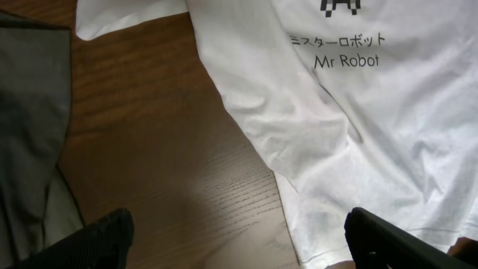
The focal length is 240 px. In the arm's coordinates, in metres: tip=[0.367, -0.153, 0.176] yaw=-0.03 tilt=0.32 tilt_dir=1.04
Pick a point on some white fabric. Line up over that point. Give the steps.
White fabric: pixel (369, 146)
Spot straight below the gripper: (214, 135)
Error right in the image ≈ 0.195 m
Error up in the image ≈ -0.016 m
Image right, in the arm's axes = (cos(yaw), sin(yaw)) = (cos(-0.03), sin(-0.03)) = (1.000, -0.030)
Image up, in the arm's axes = (-sin(yaw), cos(yaw)) = (0.030, 1.000)
Move = error right × image right + error up × image up = 0.195 × (1.000, -0.030) + (-0.016) × (0.030, 1.000) = (0.195, -0.022) m
Target = tip + move = (0.367, -0.153) + (0.195, -0.022) = (0.562, -0.175) m
Length of the move = √(0.195² + (-0.022)²) = 0.196 m
Lined up already (within 0.02 m)? 0.196 ≥ 0.02, so no
